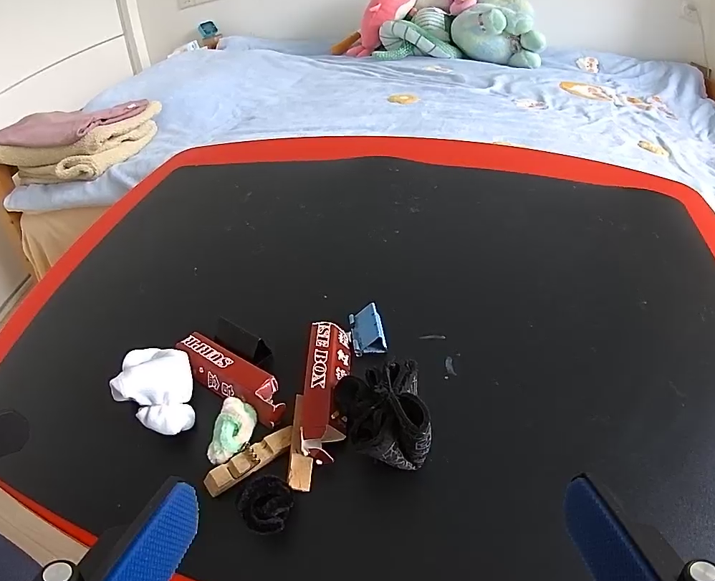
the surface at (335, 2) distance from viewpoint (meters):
1.40
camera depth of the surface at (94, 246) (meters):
0.43
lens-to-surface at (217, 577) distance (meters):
0.17
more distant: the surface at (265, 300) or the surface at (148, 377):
surface at (265, 300)
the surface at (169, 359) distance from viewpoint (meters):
0.24
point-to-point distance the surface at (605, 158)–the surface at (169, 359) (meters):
0.70
